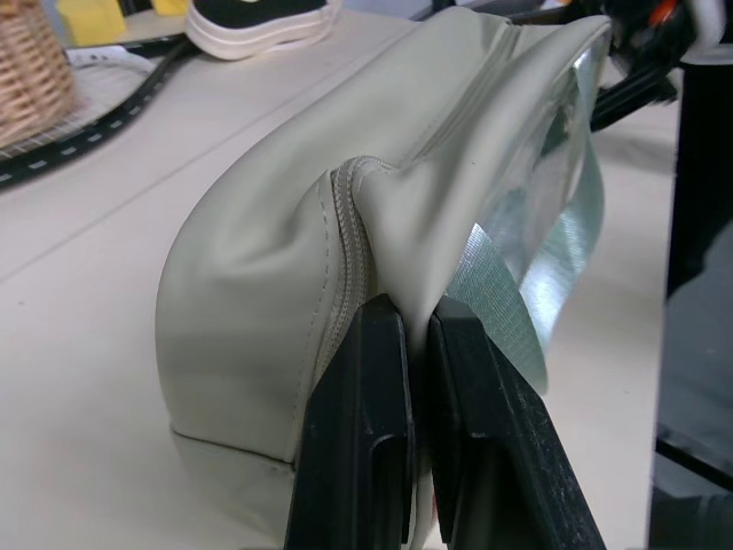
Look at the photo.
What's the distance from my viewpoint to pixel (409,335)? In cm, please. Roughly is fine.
around 8 centimetres
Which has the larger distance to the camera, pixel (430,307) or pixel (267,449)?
pixel (267,449)
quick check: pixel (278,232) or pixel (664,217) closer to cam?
pixel (278,232)
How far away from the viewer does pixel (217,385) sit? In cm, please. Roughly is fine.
around 11 centimetres
